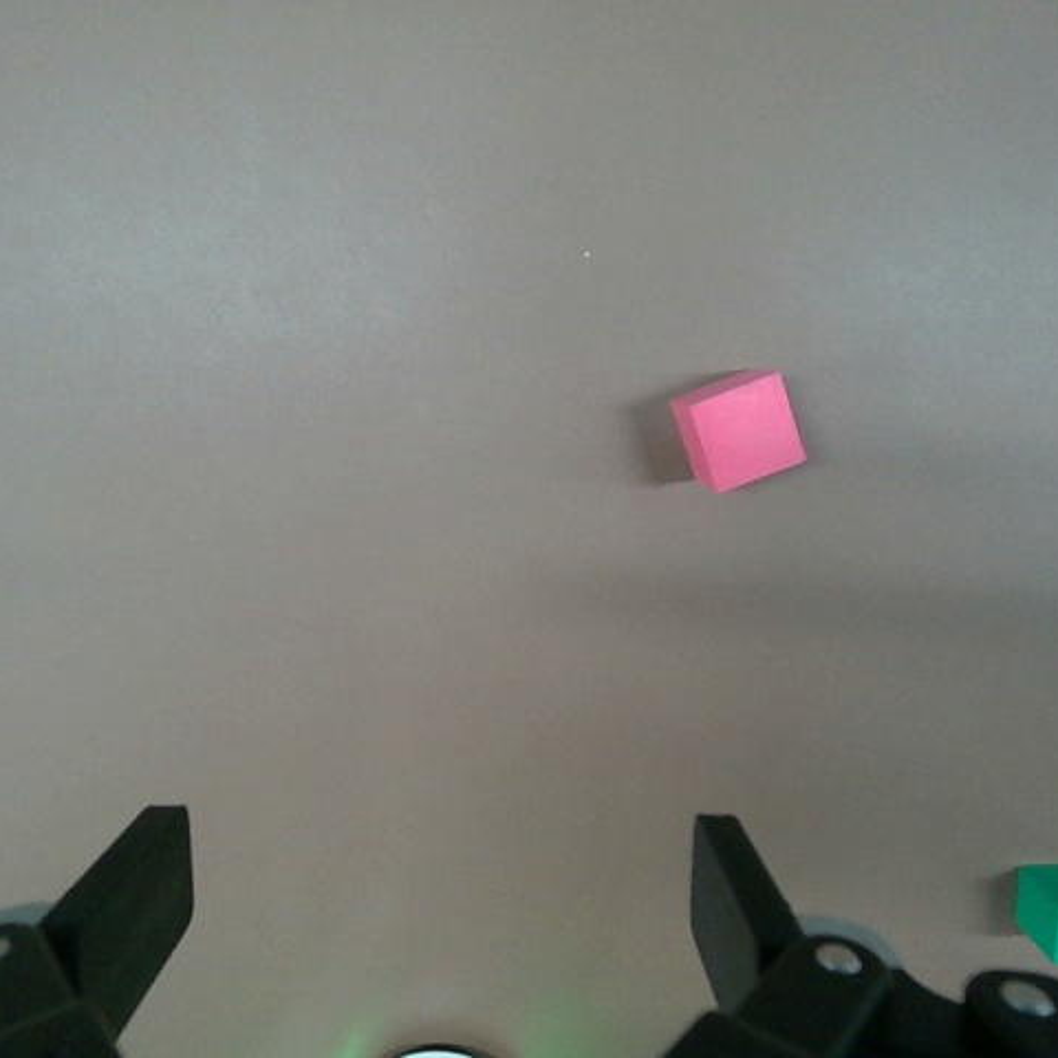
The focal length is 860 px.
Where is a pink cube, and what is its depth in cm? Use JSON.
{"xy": [737, 424], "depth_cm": 53.1}
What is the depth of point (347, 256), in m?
0.567
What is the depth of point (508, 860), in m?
0.666
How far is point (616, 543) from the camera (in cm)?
60.9
